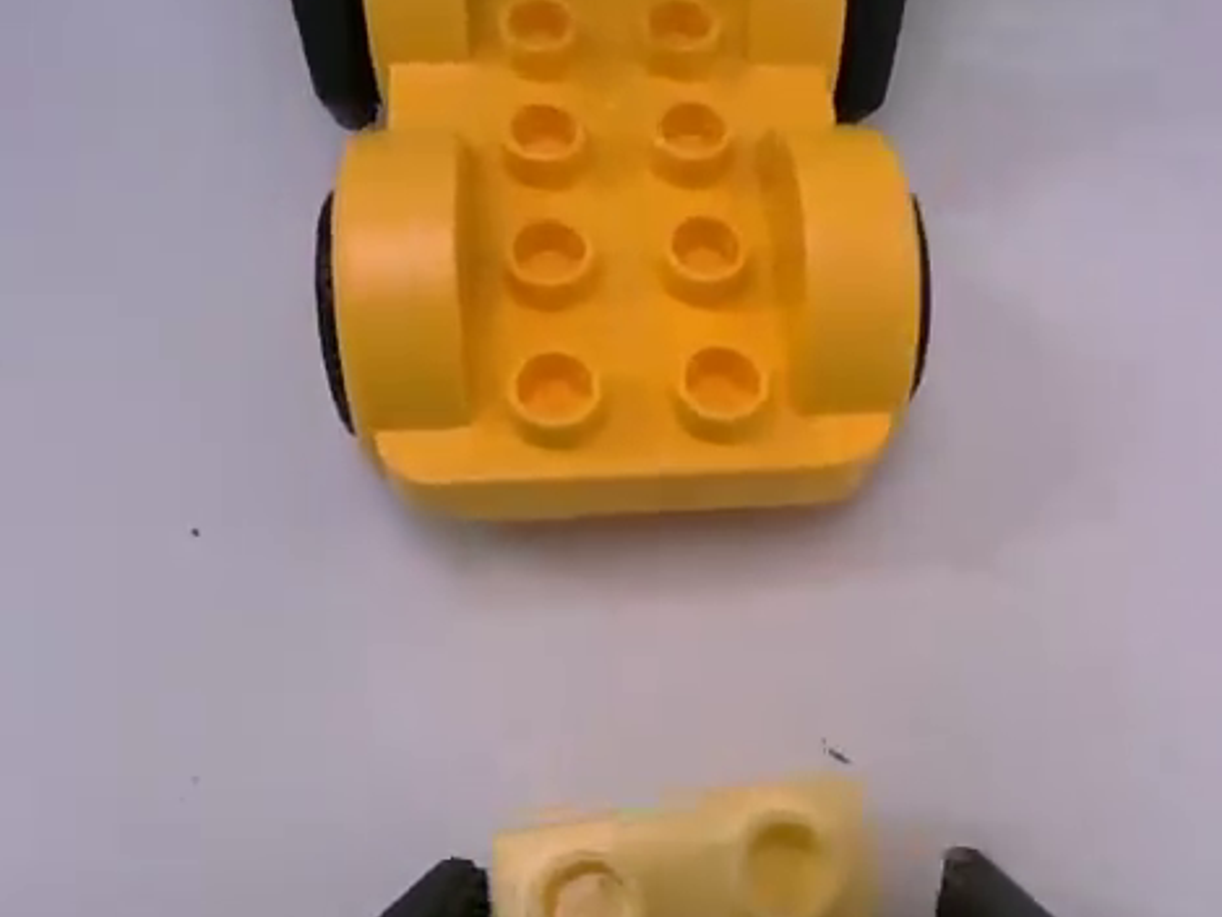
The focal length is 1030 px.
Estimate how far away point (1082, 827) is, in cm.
10.8
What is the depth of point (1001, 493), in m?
0.123
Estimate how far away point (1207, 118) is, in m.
0.149
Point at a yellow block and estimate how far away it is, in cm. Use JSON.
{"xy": [629, 277], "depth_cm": 10.7}
